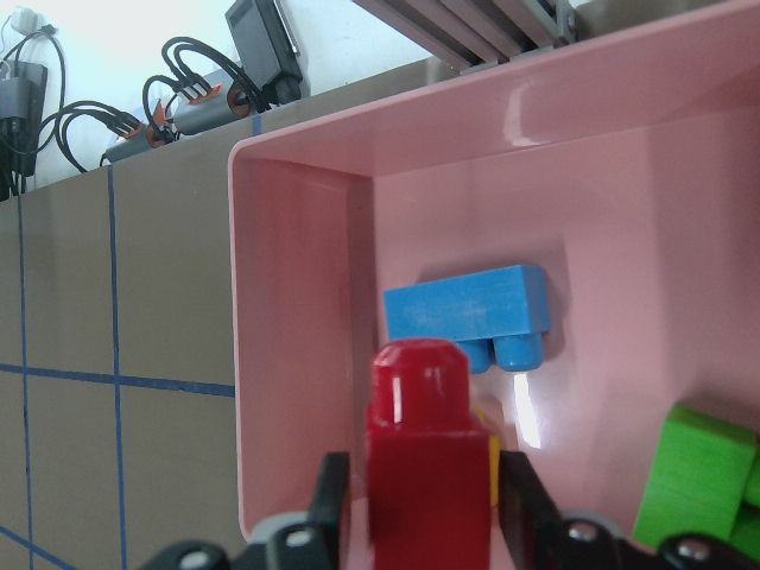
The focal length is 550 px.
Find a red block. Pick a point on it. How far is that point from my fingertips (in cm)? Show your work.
Where the fingertips would meet: pixel (423, 483), depth ≈ 16.0 cm
Red block: pixel (423, 438), depth ≈ 13.8 cm
Ahead = object depth - fingertip depth = 13.8 - 16.0 = -2.2 cm
Right of the fingertips ≈ -0.2 cm
Down from the fingertips ≈ -1.9 cm
Straight-line distance = sqrt(ahead^2 + right^2 + down^2) = sqrt((-2.2)^2 + (-0.2)^2 + (-1.9)^2) = 2.9 cm
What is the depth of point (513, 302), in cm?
30.3
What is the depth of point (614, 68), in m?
0.23
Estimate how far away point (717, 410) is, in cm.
27.7
